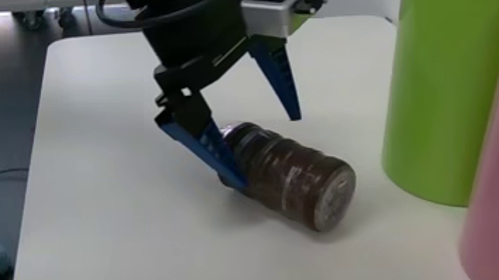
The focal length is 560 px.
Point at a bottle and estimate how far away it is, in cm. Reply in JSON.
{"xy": [292, 179], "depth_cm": 45.0}
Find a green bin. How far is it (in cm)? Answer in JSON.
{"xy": [456, 14], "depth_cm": 42.8}
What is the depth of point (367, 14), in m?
1.054
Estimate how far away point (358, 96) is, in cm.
70.9
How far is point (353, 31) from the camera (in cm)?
92.2
